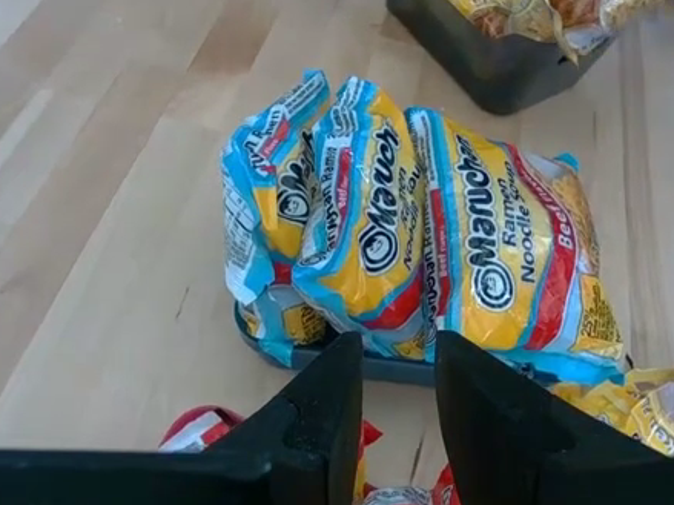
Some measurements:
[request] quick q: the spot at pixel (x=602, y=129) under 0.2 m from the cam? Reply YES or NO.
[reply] NO.
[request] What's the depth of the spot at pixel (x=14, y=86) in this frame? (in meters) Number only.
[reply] 0.385
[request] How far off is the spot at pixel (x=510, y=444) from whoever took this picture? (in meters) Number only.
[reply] 0.064
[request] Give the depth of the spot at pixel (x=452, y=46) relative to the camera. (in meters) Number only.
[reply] 0.425
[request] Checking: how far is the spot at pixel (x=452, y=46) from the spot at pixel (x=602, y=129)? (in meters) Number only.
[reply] 0.156
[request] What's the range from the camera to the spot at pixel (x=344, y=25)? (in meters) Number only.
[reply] 0.465
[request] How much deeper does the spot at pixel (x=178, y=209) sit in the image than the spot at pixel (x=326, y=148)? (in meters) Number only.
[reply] 0.121
